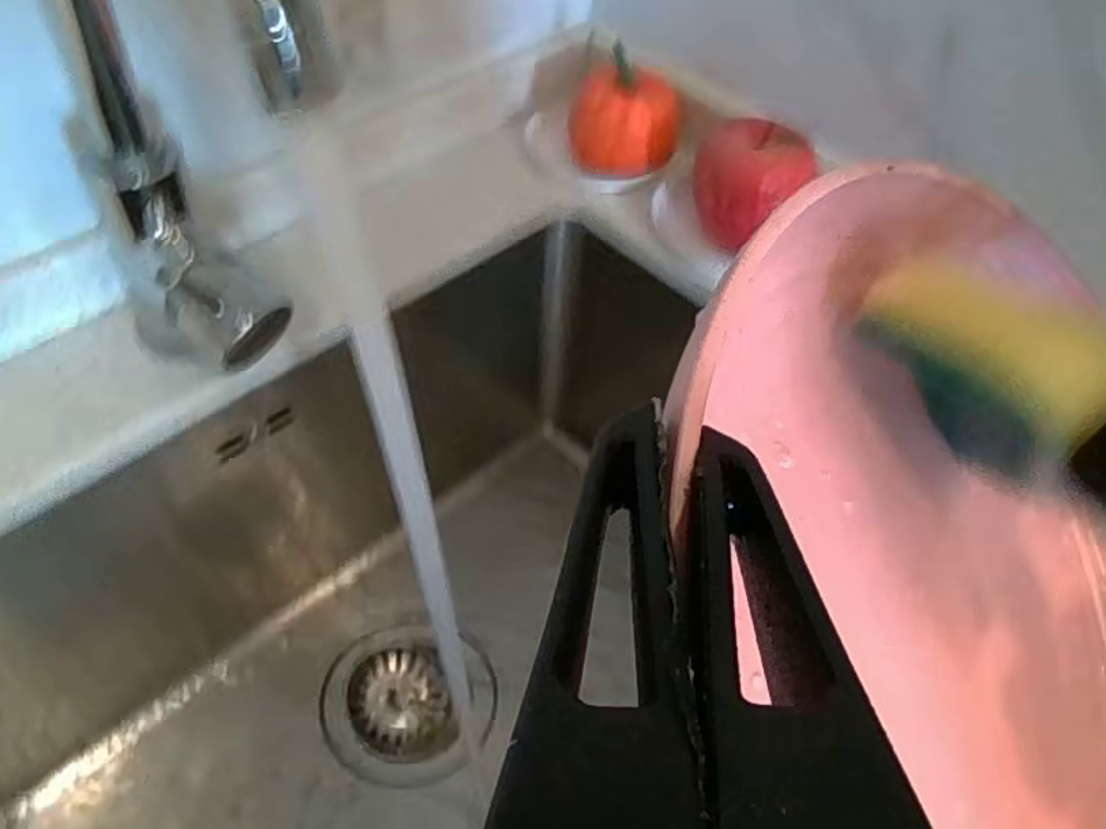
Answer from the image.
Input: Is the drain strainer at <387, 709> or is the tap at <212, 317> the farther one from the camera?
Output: the drain strainer
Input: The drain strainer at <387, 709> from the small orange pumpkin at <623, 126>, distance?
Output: roughly 42.8 cm
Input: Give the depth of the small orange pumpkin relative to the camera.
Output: roughly 58.5 cm
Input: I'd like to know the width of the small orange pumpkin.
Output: roughly 7.2 cm
